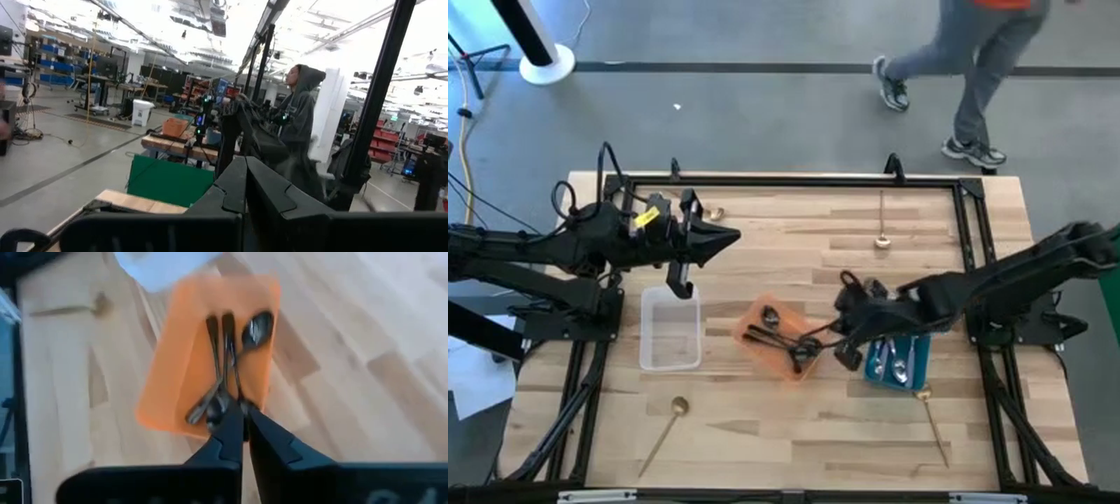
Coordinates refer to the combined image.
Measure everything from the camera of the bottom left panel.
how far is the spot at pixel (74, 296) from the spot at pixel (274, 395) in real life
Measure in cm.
40
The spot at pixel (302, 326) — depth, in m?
0.30
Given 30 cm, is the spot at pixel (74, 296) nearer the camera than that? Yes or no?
No.
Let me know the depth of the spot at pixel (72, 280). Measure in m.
0.43
